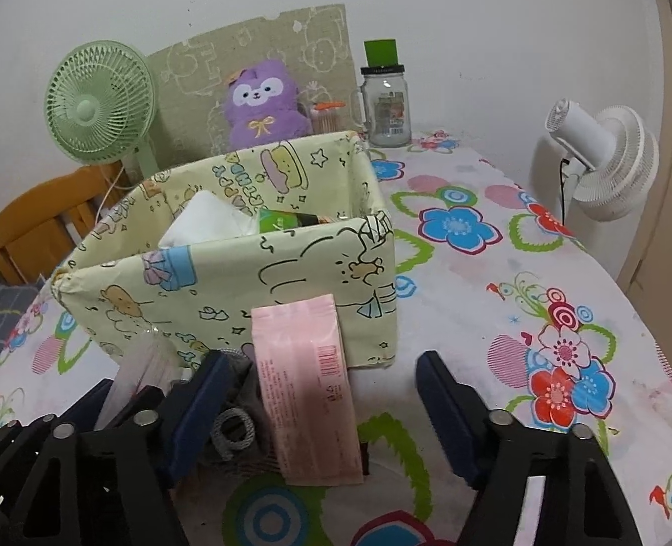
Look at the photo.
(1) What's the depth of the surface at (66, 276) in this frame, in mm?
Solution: about 120 mm
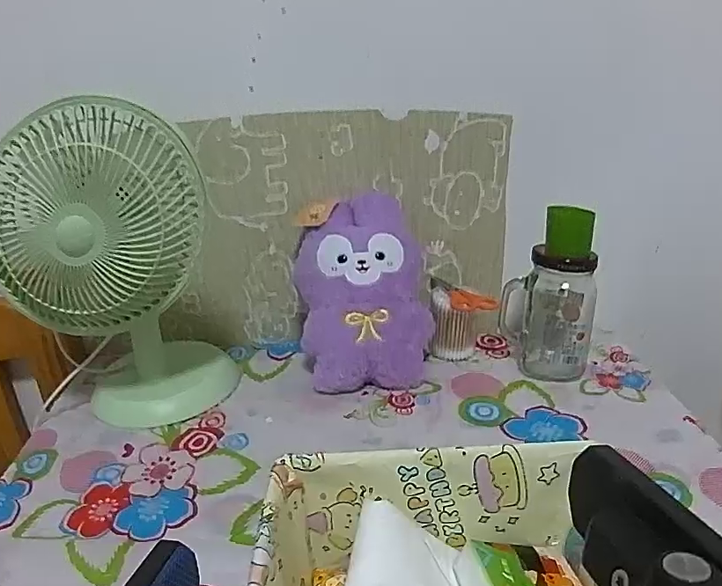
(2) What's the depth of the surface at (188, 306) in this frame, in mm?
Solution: about 664 mm
